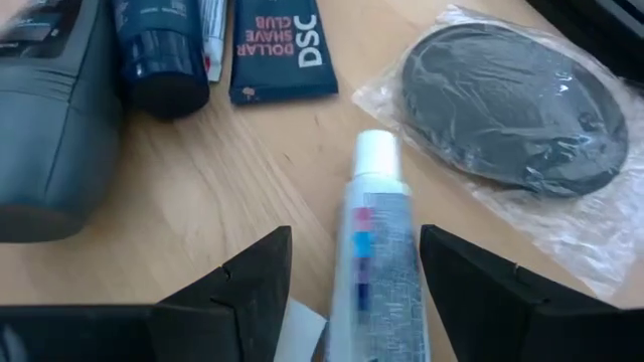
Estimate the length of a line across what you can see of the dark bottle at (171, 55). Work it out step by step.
True size ≈ 2.7 cm
Edges: (122, 62), (203, 52)
Apparent size = √((203 − 122)² + (62 − 52)²) = 82 px
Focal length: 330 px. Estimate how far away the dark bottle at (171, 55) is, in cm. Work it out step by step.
Distance = focal length × true size / apparent size = 330 × 2.7 / 82 = 10.9 cm
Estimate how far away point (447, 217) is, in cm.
12.7
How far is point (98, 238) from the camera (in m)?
0.116
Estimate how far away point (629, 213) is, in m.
0.130
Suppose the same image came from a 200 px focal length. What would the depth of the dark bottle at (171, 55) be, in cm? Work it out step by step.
Distance = focal length × true size / apparent size = 200 × 2.7 / 82 = 6.6 cm
